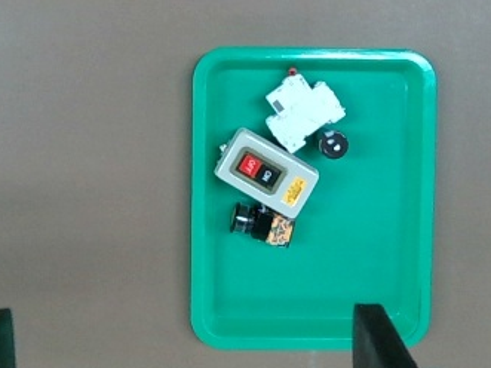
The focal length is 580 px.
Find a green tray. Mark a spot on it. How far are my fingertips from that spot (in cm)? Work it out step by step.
Where the fingertips would meet: pixel (186, 317), depth ~ 16.4 cm
Green tray: pixel (361, 248), depth ~ 65.1 cm
Forward = object depth - fingertip depth = 65.1 - 16.4 = 48.7 cm
Right of the fingertips ~ 16.7 cm
Down from the fingertips ~ 10.6 cm
Distance = sqrt(forward**2 + right**2 + down**2) = sqrt(48.7**2 + 16.7**2 + 10.6**2) = 52.6 cm
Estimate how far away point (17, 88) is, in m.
0.644
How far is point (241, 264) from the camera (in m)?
0.651
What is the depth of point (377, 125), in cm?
64.6
